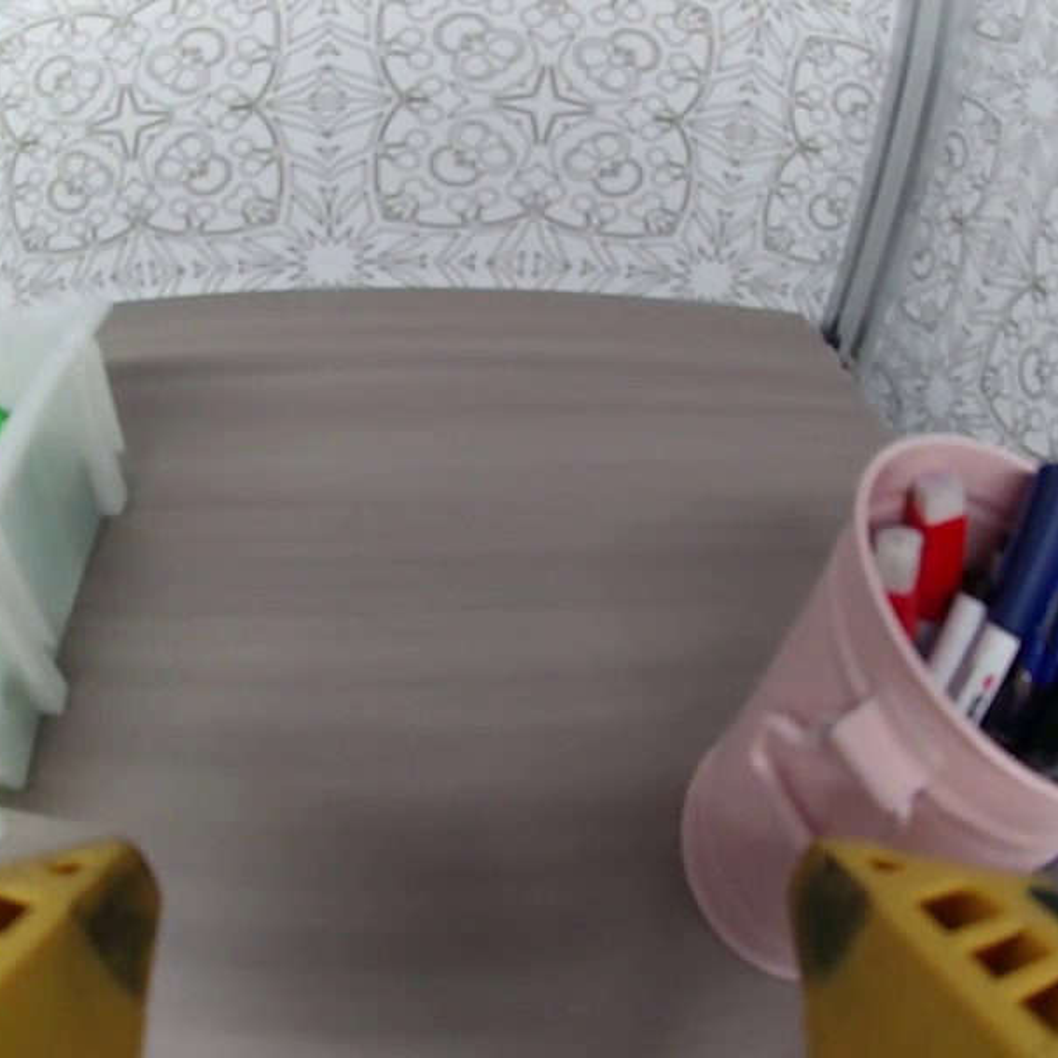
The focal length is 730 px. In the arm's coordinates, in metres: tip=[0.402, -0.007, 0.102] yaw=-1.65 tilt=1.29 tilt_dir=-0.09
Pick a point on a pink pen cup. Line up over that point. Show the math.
Pink pen cup: pixel (907, 766)
Spot straight below the gripper: (478, 1000)
Gap right in the picture ≈ 0.065 m
Gap up in the picture ≈ 0.012 m
Picture right, in the arm's axes = (cos(yaw), sin(yaw)) = (cos(-1.65), sin(-1.65)) = (-0.079, -0.997)
Picture up, in the arm's axes = (-sin(yaw), cos(yaw)) = (0.997, -0.079)
Move = gap right × picture right + gap up × picture up = 0.065 × (-0.079, -0.997) + 0.012 × (0.997, -0.079) = (0.007, -0.066) m
Target = tip + move = (0.402, -0.007) + (0.007, -0.066) = (0.409, -0.073) m
Length of the move = √(0.007² + (-0.066)²) = 0.066 m
Lined up already (within 0.02 m)? 0.066 ≥ 0.02, so no
